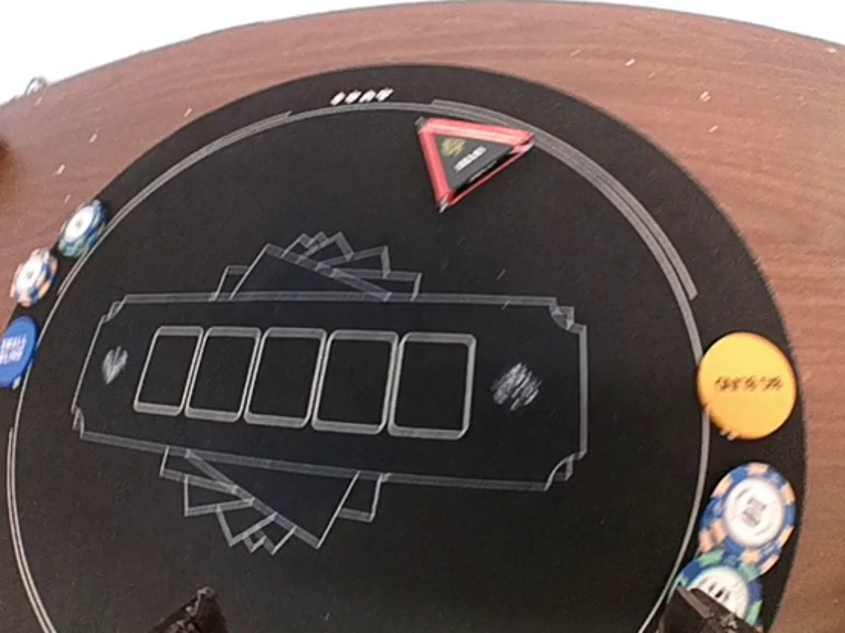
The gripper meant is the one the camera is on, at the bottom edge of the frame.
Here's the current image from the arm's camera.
which way to nudge the arm for the red-triangle marker, left or right
Reply in plain English.
Pretty sure it's right.
Question for the scene: gripper goes 9.8 centimeters ahead in its facing direction — is the red-triangle marker still beyond it? Yes or no?
yes
Robot, how far up or down in your own frame do you need to shift to line up with the red-triangle marker? Reply in plain English.
Target offset 8.0 centimeters up.
